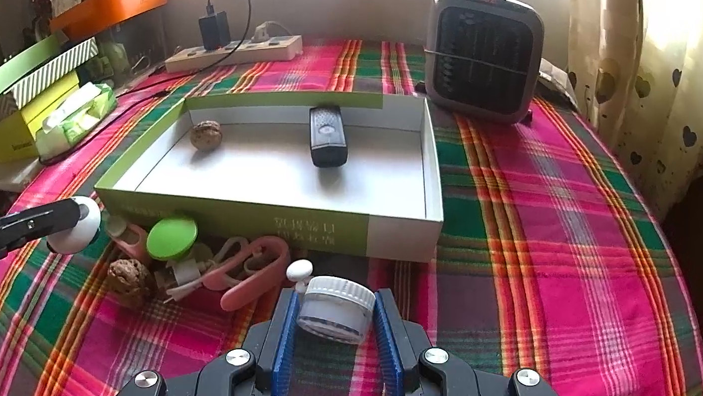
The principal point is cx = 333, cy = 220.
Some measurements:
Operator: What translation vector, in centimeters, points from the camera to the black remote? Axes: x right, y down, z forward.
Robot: (-0.3, -6.0, 22.2)
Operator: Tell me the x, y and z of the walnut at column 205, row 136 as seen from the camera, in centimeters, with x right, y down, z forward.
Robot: (-11.2, -7.4, 24.8)
